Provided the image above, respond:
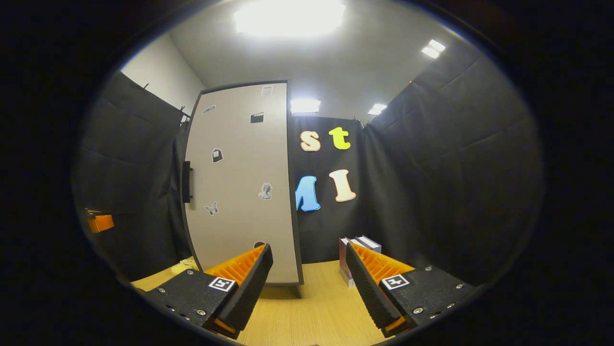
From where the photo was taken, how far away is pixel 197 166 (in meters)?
0.41

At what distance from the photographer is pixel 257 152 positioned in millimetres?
432

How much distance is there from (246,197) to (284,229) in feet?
0.49

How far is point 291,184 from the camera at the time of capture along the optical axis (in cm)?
42.9

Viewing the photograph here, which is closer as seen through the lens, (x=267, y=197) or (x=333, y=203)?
(x=267, y=197)

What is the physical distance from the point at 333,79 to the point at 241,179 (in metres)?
2.55

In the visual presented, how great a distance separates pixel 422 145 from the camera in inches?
22.95

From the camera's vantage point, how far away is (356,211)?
1.22 metres

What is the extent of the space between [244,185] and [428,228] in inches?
31.93

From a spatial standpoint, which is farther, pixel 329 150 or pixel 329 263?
pixel 329 150

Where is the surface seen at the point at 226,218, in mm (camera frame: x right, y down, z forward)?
(-245, 144, 396)

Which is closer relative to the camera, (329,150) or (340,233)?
(340,233)

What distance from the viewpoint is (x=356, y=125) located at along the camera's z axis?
4.173 feet

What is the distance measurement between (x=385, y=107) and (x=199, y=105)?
1032mm

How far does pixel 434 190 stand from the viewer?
52.3 centimetres

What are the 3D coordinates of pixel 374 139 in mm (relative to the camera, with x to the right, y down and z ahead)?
(480, -300, 1004)

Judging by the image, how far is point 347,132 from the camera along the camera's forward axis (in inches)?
58.97
